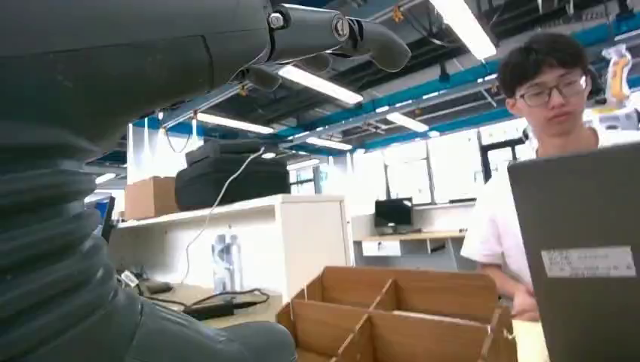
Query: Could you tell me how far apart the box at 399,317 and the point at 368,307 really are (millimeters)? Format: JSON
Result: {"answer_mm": 76}
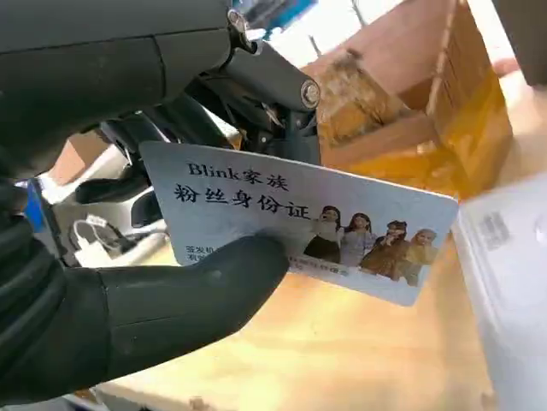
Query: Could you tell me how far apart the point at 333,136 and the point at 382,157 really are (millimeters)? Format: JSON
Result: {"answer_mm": 33}
